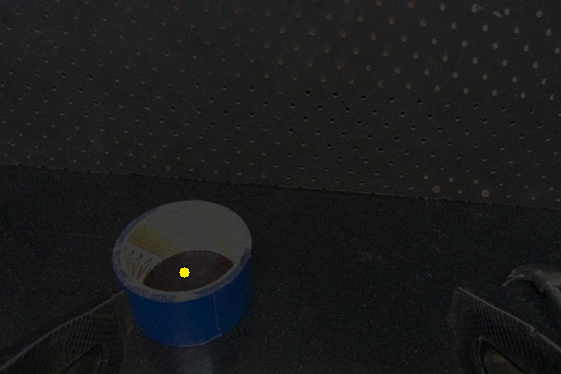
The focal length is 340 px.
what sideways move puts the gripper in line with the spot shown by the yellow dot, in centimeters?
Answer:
left 9.4
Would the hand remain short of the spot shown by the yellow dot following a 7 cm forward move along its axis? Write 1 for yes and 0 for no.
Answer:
1
